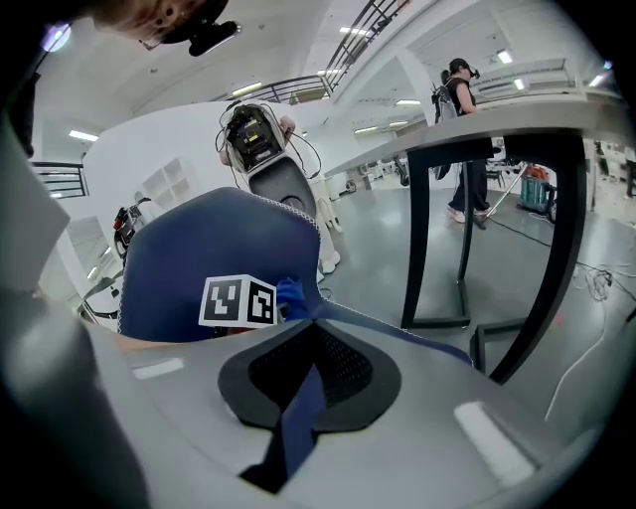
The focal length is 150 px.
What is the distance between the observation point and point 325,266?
1.41m

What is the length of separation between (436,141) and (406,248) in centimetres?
133.0

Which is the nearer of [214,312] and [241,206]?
[214,312]

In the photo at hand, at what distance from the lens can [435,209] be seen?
1.50 metres

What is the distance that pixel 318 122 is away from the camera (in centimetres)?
370.3

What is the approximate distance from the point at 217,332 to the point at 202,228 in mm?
208

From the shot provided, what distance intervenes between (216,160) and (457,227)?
289.2cm

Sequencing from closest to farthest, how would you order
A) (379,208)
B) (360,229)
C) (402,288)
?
(402,288), (360,229), (379,208)

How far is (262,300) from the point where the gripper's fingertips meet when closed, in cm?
10.8

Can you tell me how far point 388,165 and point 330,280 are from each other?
243.77 inches

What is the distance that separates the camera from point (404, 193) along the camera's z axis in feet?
8.65

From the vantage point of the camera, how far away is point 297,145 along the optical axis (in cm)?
188.6

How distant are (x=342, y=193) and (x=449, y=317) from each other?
180.18 inches

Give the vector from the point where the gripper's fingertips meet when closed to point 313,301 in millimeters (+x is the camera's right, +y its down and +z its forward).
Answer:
(-7, 87, 287)

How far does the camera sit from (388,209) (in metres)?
2.22

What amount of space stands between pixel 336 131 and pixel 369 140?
1619 mm

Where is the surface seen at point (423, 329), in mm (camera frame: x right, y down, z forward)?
(489, 371, 570)

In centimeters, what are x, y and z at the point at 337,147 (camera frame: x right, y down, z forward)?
(59.3, -324.6, 423.3)

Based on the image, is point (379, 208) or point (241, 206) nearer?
point (241, 206)

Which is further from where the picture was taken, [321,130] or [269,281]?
[321,130]

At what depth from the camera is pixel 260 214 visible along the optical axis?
1.031 feet

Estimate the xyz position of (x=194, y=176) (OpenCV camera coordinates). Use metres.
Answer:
(-1.671, -0.988, 1.565)

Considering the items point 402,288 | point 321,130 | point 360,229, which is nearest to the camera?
point 402,288

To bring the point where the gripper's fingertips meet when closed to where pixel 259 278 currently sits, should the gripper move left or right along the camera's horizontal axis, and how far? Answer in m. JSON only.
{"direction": "left", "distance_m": 0.117}

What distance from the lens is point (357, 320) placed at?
0.33m

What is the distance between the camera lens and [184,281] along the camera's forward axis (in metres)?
0.23

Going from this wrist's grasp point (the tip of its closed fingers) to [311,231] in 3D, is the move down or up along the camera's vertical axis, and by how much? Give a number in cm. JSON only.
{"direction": "up", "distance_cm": 9.5}
